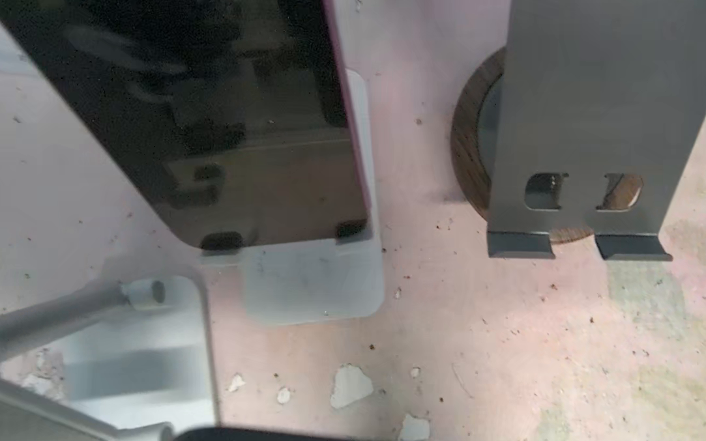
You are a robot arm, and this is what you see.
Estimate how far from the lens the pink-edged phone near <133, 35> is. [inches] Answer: 4.2 inches
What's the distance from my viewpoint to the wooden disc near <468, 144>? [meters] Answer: 0.199 meters
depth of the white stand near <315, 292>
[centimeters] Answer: 20.4 centimeters
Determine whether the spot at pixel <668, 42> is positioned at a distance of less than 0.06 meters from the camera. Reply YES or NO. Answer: NO
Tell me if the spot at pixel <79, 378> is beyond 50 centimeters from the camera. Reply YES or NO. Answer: NO
